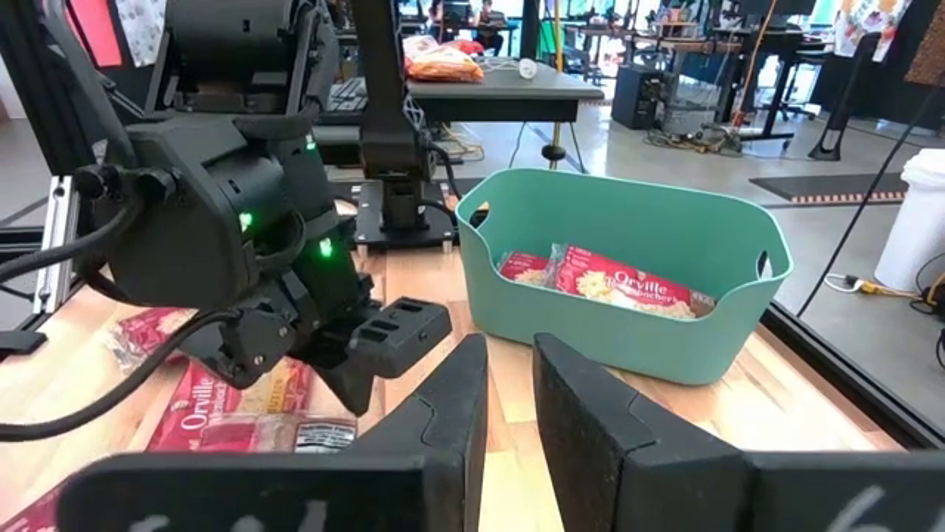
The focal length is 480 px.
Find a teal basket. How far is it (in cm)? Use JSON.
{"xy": [697, 237], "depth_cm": 50.0}
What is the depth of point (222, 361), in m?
0.24
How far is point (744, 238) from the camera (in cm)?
45.8
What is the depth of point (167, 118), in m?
0.20
